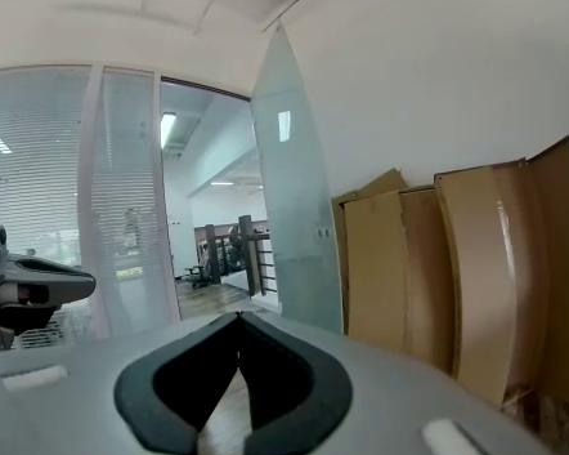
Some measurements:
additional distance point (x=246, y=286) beyond point (x=112, y=156) = 2.46 metres.
point (x=94, y=154) depth (from camera) = 0.69 metres.
point (x=349, y=163) or point (x=90, y=201) farther away = Point (x=349, y=163).
line length point (x=90, y=201) to point (x=246, y=286) = 2.81 metres.
distance camera to point (x=86, y=108) = 0.63 metres.
point (x=322, y=250) depth (from camera) = 0.95 metres.
